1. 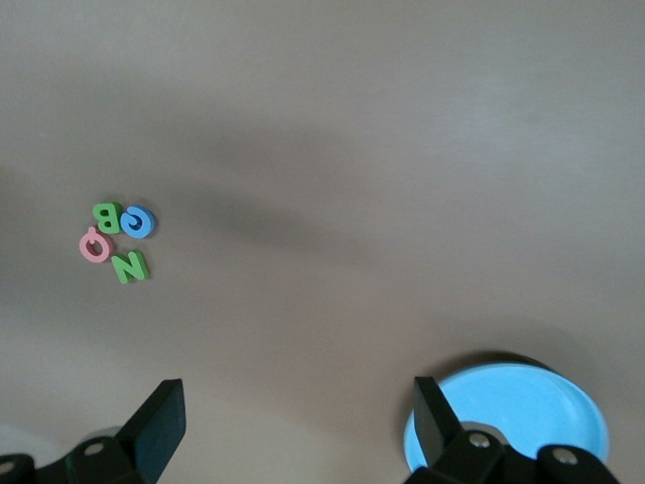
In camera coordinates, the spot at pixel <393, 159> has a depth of thirty-five centimetres.
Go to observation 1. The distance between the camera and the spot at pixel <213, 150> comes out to thirty-seven centimetres.
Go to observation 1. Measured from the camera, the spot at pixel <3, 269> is forty-three centimetres away.
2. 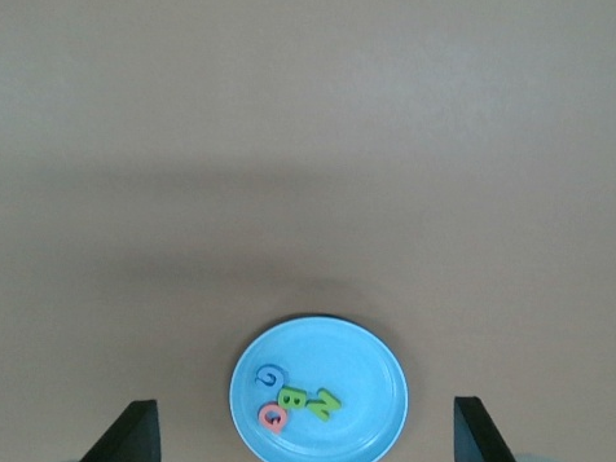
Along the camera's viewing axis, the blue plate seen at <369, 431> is fifty-seven centimetres out.
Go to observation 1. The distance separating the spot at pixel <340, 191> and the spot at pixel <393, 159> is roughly six centimetres.
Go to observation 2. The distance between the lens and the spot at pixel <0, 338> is sixty centimetres.
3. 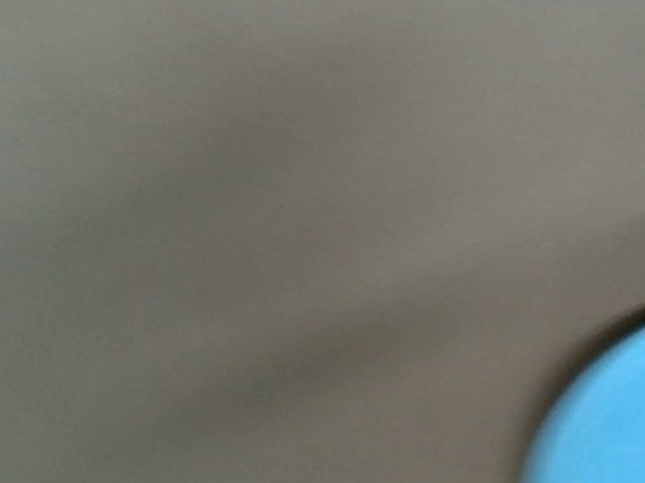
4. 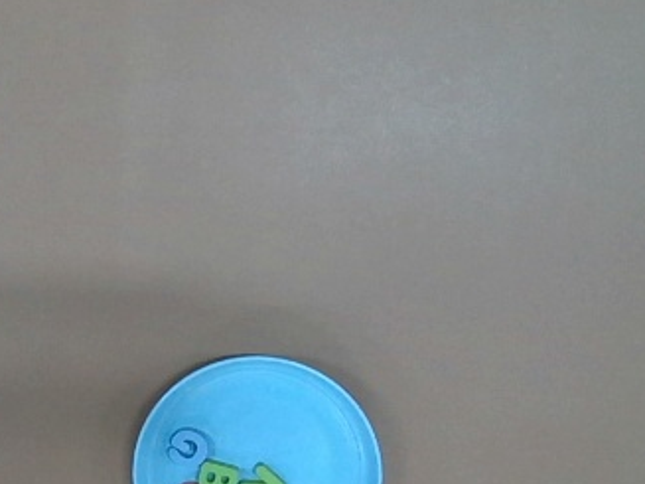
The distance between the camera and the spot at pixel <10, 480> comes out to sixty centimetres.
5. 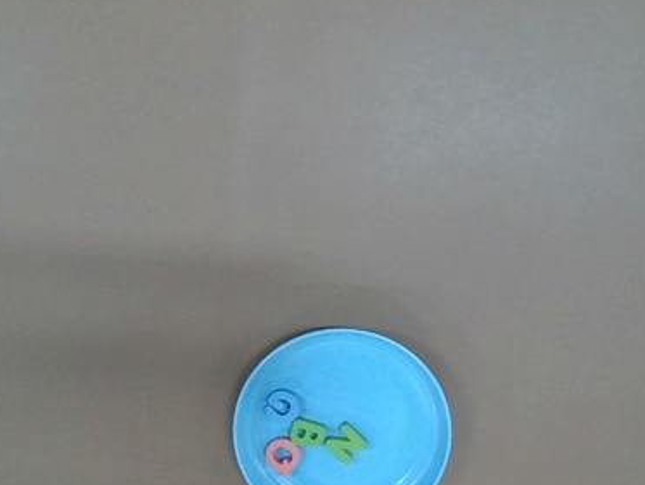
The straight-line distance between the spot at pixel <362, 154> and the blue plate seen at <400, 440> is twenty-six centimetres.
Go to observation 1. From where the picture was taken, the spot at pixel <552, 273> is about thirty-seven centimetres away.
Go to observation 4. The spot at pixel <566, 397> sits sixty-three centimetres from the camera.
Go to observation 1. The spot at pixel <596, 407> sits thirty-seven centimetres from the camera.
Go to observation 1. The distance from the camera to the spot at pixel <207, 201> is thirty-eight centimetres.
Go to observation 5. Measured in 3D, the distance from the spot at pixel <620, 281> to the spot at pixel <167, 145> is forty-two centimetres.
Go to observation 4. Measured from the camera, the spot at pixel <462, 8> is sixty centimetres away.
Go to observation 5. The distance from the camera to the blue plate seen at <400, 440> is sixty-one centimetres.
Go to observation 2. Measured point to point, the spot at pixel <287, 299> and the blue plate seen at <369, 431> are eighteen centimetres apart.
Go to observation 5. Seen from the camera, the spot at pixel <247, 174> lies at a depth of sixty centimetres.
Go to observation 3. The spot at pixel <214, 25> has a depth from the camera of thirty-two centimetres.
